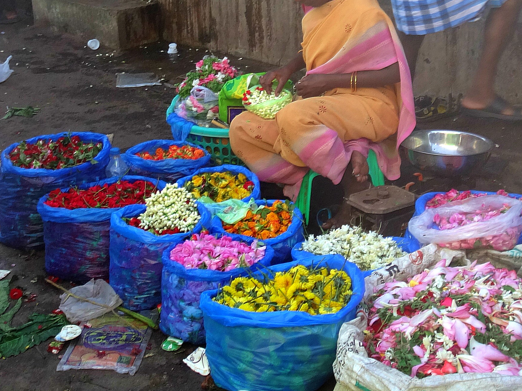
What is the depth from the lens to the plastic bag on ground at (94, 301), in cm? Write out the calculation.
Opposite edges: (63, 313), (114, 290)
Actual size across the view ≈ 21.8 cm
Apparent size = √((114 - 63)² + (313 - 290)²) = 56 px
Focal length ≈ 870 px
Distance = focal length · actual size / apparent size = 870 · 21.8 / 56 = 338.7 cm
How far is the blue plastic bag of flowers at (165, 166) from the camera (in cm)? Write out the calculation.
Opposite edges: (123, 154), (209, 165)
Actual size across the view ≈ 38.4 cm
Apparent size = √((209 - 123)² + (165 - 154)²) = 87 px
Distance = focal length · actual size / apparent size = 870 · 38.4 / 87 = 384.0 cm
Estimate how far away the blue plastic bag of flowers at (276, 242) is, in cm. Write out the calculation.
Opposite edges: (210, 228), (304, 228)
Actual size across the view ≈ 33.8 cm
Apparent size = 304 - 210 = 94 px
Distance = focal length · actual size / apparent size = 870 · 33.8 / 94 = 312.8 cm
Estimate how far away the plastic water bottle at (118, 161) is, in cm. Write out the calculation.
Opposite edges: (116, 147), (116, 176)
Actual size across the view ≈ 14.1 cm
Apparent size = 176 - 147 = 29 px
Distance = focal length · actual size / apparent size = 870 · 14.1 / 29 = 423.0 cm
